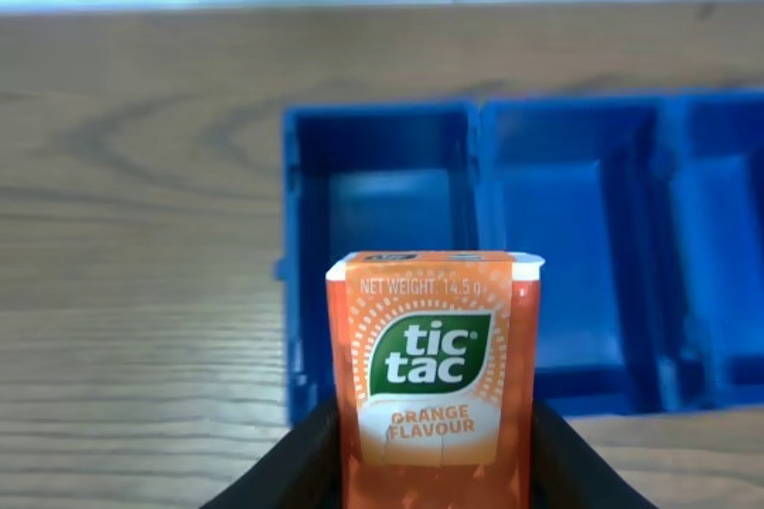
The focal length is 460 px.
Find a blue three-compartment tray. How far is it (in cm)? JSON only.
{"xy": [688, 198], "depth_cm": 22.5}
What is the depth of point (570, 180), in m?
0.306
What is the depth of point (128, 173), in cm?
30.0
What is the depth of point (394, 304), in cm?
7.8
